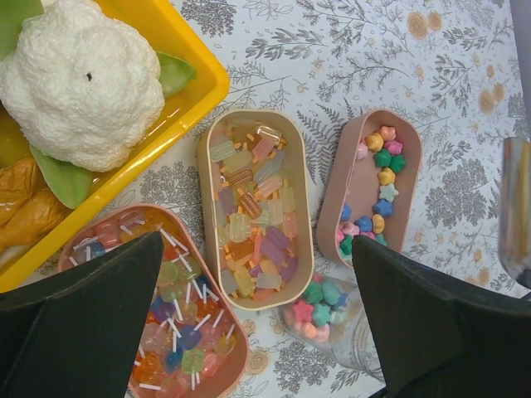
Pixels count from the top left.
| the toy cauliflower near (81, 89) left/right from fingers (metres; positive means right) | -0.113 |
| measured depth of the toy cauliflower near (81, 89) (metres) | 0.206 |
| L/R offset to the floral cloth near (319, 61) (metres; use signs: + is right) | +0.073 |
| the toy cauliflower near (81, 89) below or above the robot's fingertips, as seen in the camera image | above |
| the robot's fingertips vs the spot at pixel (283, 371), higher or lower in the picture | higher |
